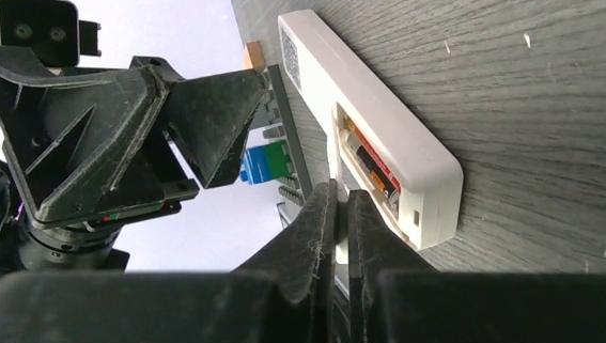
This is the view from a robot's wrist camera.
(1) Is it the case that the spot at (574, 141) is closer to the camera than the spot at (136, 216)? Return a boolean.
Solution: True
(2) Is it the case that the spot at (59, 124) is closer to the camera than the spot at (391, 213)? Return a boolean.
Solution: False
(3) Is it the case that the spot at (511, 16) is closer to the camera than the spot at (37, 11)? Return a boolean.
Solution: True
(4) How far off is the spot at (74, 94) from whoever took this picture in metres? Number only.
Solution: 0.209
